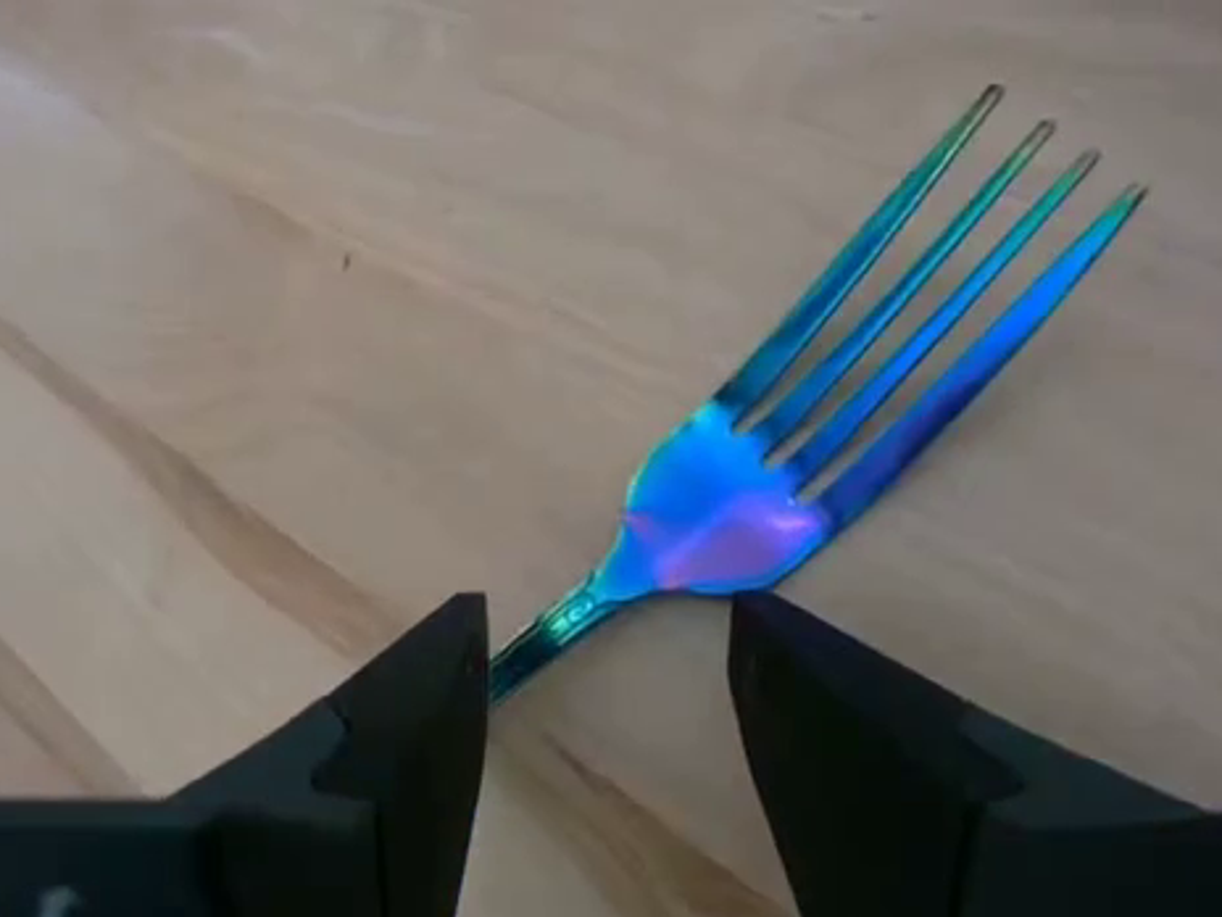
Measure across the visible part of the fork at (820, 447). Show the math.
True span ≈ 2.4 cm
Edge pixels: (737, 370), (875, 497)
Span in pixels = √((875 - 737)² + (497 - 370)²) = 188 px
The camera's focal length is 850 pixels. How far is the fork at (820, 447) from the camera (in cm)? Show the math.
Depth = focal length × true span / span in pixels = 850 × 2.4 / 188 = 10.9 cm
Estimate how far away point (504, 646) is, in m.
0.119
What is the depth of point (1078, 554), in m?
0.098
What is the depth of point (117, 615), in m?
0.147
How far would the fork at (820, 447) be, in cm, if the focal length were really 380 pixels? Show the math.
Depth = focal length × true span / span in pixels = 380 × 2.4 / 188 = 4.9 cm
